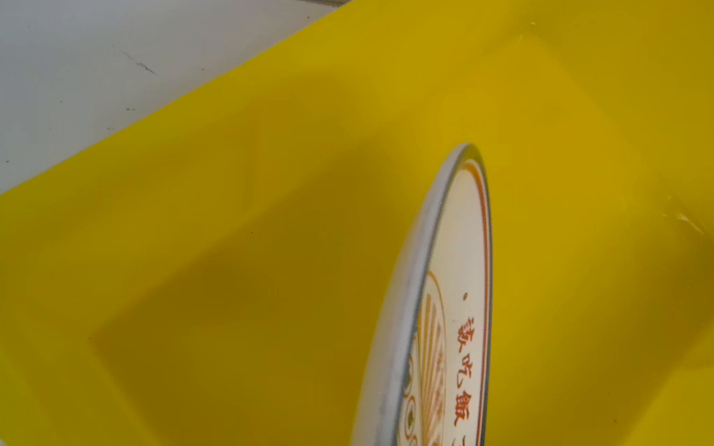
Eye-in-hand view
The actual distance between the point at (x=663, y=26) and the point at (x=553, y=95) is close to 65 millimeters.
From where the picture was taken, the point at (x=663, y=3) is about 272 millimeters away.
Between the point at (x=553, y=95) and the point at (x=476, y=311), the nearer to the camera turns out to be the point at (x=476, y=311).
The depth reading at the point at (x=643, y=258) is 294 millimeters.
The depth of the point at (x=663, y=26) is 278 millimeters.
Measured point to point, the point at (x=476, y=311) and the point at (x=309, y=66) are 105 millimeters apart.
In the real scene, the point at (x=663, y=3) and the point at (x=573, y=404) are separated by 211 millimeters, point to point.
